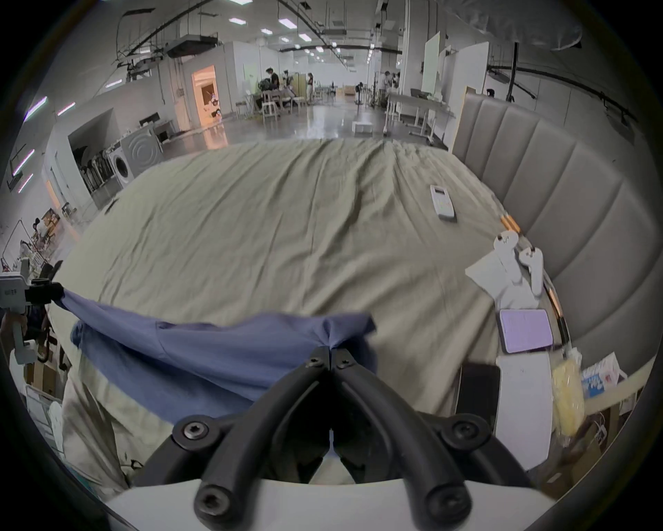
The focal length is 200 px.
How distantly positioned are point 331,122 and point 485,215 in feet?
12.42

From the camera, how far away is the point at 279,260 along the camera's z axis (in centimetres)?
32.7

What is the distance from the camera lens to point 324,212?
410 mm

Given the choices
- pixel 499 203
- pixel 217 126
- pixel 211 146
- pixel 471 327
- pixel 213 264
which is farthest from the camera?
pixel 217 126

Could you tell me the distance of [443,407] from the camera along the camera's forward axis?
177mm

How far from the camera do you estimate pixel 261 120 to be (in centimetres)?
374.2

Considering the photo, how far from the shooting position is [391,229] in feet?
1.23

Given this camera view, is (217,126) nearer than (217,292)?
No

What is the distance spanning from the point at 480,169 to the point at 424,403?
79.8 cm

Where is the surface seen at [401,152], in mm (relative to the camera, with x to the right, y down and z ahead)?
(289, -468, 691)

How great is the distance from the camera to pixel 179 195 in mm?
500

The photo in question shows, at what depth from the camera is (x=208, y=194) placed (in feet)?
1.59

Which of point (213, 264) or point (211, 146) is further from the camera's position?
point (211, 146)

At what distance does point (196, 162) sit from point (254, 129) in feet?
11.38

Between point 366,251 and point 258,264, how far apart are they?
190mm

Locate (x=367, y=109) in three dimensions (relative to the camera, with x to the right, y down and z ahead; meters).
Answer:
(1.026, -4.526, 4.438)

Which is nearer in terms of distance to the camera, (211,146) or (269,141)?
(269,141)

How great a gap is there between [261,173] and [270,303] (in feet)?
1.51

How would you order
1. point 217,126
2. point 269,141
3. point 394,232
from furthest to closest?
1. point 217,126
2. point 269,141
3. point 394,232

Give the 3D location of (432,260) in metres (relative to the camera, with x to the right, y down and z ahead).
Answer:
(0.182, -0.010, 0.326)

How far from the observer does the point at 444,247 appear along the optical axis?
13.73 inches

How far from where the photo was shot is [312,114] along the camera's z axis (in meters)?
3.75

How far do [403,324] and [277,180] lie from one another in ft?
1.59
